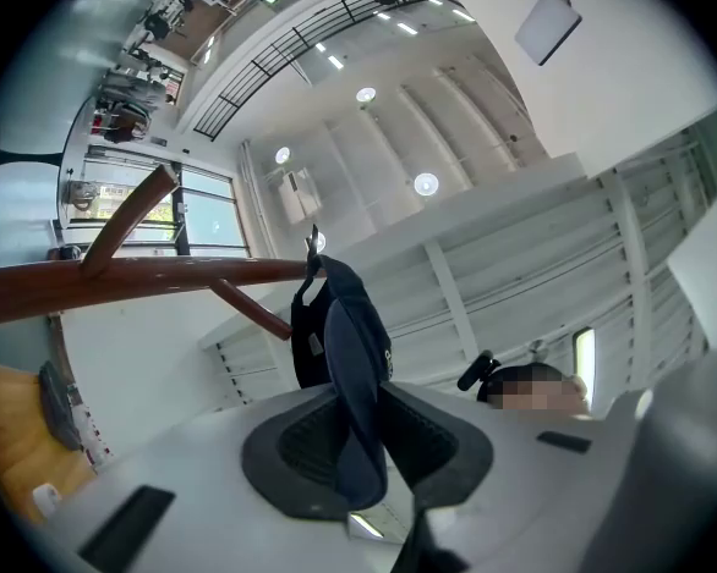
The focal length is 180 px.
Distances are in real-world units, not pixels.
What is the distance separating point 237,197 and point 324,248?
3321mm

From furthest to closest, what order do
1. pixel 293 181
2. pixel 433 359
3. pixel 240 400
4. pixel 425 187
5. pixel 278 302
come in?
1. pixel 293 181
2. pixel 425 187
3. pixel 240 400
4. pixel 278 302
5. pixel 433 359

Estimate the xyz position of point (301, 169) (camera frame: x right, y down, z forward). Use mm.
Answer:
(-1776, -3647, 5101)

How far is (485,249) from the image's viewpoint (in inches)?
53.83

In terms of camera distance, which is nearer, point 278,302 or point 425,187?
point 278,302

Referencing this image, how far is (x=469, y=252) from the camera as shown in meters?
1.421

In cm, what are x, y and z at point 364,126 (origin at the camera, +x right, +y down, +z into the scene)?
(12.8, -503.1, 477.3)

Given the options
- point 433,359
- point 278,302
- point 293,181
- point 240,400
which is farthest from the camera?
point 293,181

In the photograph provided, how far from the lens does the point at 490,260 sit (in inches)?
53.65

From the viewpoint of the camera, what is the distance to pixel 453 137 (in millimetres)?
4228

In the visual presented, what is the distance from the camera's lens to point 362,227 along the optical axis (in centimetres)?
503.5

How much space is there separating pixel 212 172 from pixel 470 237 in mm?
6841

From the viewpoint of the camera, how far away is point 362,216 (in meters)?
5.034

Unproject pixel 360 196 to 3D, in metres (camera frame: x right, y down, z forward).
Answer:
(0.040, -2.627, 5.059)

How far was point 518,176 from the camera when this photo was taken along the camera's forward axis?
98.5 cm

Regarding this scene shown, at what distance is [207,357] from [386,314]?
3.336m

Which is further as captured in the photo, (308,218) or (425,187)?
(308,218)

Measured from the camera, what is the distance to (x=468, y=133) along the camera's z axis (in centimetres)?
403.5

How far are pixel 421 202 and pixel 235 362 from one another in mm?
5547

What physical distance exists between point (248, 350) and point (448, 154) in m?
6.651

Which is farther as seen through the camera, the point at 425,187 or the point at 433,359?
the point at 425,187

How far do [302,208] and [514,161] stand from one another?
6.262 meters

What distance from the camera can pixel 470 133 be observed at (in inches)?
157.88
